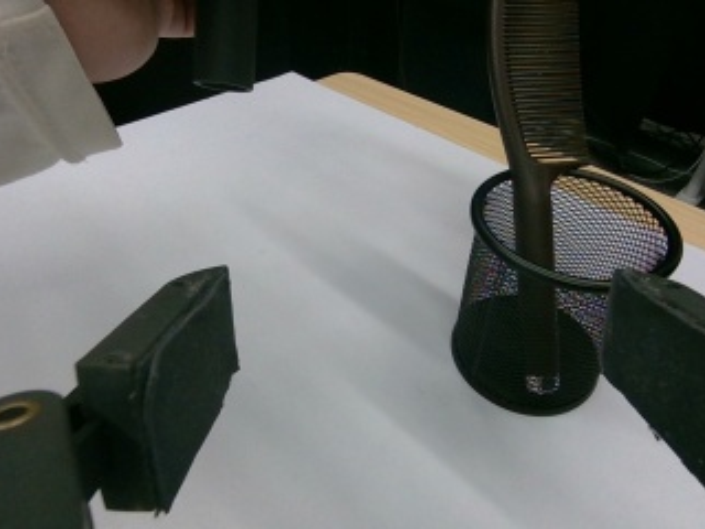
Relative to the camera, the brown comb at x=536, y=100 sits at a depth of 0.22 meters.
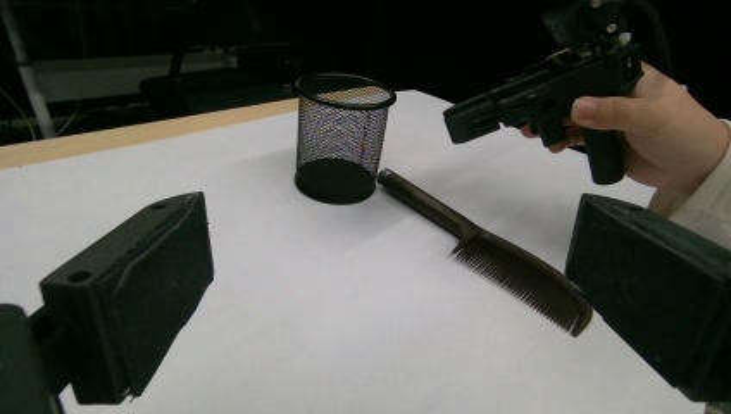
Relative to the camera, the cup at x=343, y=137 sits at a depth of 0.32 meters.
